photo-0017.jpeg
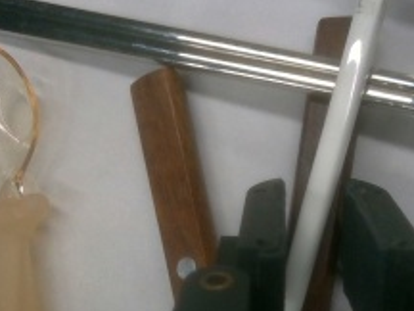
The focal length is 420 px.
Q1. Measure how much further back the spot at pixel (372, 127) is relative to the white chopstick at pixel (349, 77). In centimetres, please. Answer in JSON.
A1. {"answer_cm": 2.5}

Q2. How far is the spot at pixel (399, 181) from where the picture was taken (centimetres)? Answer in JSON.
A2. {"answer_cm": 10.8}

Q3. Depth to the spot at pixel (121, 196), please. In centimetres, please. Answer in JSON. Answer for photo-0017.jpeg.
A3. {"answer_cm": 13.7}

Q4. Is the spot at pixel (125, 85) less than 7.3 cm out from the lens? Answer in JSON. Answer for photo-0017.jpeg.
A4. {"answer": false}

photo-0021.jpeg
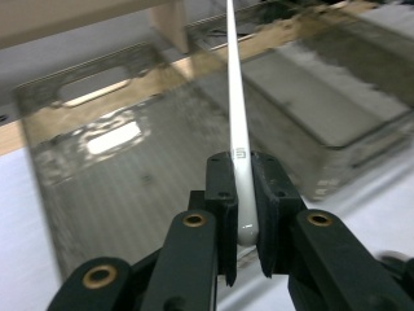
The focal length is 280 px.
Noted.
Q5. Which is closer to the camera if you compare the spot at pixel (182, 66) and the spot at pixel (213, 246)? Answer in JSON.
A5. {"answer": "spot at pixel (213, 246)"}

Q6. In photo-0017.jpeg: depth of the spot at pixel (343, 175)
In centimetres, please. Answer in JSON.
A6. {"answer_cm": 11.0}

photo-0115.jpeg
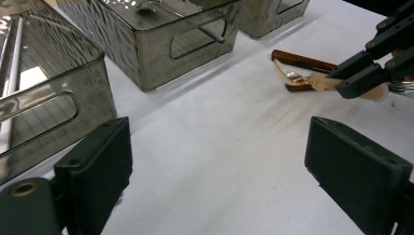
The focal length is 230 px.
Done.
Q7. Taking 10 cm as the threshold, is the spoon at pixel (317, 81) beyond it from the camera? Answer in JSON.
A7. {"answer": true}

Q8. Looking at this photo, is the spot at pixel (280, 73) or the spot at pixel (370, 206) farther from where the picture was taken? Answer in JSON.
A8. {"answer": "spot at pixel (280, 73)"}

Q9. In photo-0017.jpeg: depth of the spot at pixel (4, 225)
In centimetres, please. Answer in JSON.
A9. {"answer_cm": 13.6}

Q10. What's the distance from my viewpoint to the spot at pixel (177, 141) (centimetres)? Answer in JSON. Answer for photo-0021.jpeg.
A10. {"answer_cm": 32.1}

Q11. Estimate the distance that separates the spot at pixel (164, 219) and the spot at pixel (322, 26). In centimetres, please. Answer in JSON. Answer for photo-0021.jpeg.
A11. {"answer_cm": 30.1}

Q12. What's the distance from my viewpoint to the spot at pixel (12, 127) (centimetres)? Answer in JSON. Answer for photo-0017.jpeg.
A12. {"answer_cm": 15.5}

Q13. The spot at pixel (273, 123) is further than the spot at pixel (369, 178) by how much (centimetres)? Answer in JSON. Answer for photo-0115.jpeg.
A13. {"answer_cm": 18.3}

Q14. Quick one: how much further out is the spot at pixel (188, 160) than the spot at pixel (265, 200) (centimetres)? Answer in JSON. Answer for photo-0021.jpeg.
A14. {"answer_cm": 22.3}

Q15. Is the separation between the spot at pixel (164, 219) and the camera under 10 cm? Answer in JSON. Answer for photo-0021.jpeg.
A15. {"answer": false}

